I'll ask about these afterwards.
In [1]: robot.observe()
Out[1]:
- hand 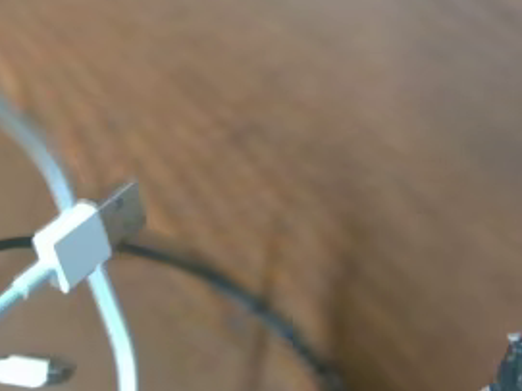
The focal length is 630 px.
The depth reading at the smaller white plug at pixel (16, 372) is 9.7 inches.
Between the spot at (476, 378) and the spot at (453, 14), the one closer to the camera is the spot at (476, 378).
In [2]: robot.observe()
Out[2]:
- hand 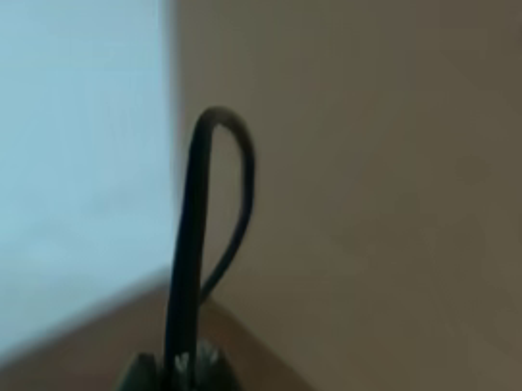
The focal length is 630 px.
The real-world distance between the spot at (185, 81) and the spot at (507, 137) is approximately 11.2 inches.
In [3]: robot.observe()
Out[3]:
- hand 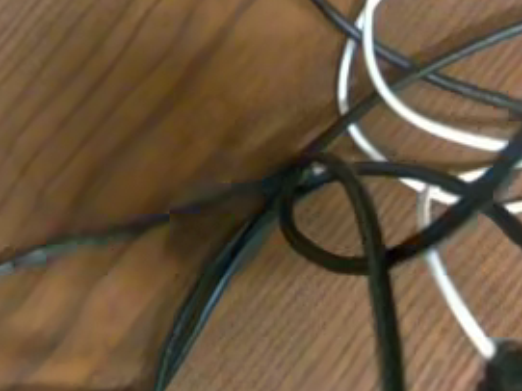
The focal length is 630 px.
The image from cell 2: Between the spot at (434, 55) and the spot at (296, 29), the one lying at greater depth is the spot at (296, 29).
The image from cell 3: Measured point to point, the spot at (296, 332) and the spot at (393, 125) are 3.3 inches apart.
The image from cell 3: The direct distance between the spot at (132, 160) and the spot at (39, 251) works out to 2.0 inches.
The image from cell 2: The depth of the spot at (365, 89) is 16.0 inches.
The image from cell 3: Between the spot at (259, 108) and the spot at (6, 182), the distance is 4.1 inches.
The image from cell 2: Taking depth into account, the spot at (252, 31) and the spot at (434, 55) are 5.7 inches apart.
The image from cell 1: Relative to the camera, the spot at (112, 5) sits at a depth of 14.4 inches.
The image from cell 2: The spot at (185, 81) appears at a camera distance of 21.5 inches.
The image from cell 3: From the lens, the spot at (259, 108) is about 9.6 inches away.
